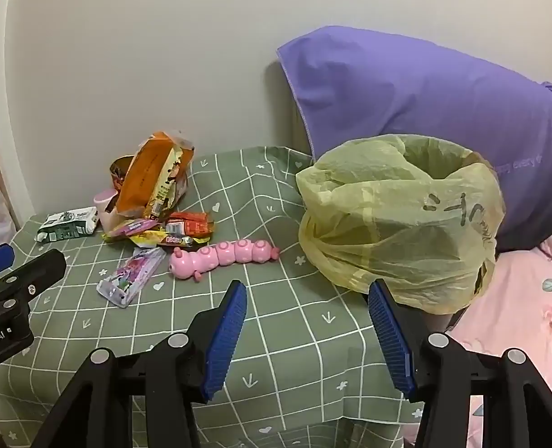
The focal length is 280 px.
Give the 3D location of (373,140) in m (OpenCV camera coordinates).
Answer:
(0.129, -0.111, 0.344)

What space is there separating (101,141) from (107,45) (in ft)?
0.607

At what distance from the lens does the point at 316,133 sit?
0.458m

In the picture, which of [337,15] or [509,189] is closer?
[337,15]

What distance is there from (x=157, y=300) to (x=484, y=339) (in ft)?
1.634

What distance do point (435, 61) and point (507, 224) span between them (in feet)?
1.480

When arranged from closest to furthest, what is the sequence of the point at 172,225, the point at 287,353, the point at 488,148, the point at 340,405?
the point at 287,353
the point at 340,405
the point at 172,225
the point at 488,148

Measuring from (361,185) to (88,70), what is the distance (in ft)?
1.690

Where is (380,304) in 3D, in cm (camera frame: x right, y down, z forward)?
(4.0, 3.1, 9.9)

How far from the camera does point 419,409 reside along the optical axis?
0.236 m

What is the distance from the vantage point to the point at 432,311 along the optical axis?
9.80 inches

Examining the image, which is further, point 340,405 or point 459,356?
point 340,405

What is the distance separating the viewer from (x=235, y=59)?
1.448 ft

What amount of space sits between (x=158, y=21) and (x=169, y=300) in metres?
0.456

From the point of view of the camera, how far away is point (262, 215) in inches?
15.69

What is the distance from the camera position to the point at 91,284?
33.0cm

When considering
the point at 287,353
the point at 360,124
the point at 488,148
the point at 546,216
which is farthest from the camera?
the point at 546,216

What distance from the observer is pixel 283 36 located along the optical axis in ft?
1.427

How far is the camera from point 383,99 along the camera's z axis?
40.4 cm

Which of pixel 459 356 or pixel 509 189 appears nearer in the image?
pixel 459 356

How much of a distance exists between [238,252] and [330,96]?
297mm

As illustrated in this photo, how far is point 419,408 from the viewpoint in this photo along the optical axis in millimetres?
236

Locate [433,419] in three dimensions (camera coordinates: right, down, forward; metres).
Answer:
(0.035, 0.046, 0.045)
